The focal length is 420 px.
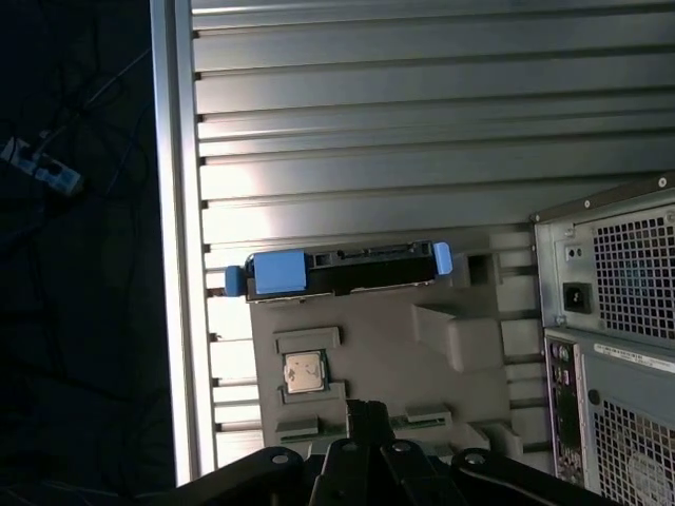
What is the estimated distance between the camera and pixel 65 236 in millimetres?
1173

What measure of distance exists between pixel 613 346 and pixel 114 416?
4.159 ft

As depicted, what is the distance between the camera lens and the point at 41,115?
1.186m

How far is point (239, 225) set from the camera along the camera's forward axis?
14.79 inches

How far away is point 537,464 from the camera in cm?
37.1

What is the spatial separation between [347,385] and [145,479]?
43.62 inches

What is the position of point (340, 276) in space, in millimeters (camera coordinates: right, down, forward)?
(1, 10, 219)

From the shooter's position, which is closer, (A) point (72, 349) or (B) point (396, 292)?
(B) point (396, 292)

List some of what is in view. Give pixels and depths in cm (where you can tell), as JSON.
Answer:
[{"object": "disk", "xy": [348, 270], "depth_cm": 22.0}, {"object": "processor chip", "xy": [304, 372], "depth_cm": 35.4}, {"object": "holder", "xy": [422, 348]}]

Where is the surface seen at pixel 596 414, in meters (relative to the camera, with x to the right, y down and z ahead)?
(0.188, 0.114, 0.300)

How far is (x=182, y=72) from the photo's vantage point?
379 mm

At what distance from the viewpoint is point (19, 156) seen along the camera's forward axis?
115.8cm

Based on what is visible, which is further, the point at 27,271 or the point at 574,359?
the point at 27,271

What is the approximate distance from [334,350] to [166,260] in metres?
0.170

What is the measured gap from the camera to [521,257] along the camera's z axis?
1.241 ft

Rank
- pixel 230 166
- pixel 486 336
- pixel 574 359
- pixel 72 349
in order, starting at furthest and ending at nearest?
pixel 72 349 → pixel 230 166 → pixel 574 359 → pixel 486 336

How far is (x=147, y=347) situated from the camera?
46.15 inches

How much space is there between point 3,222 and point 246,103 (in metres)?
1.153
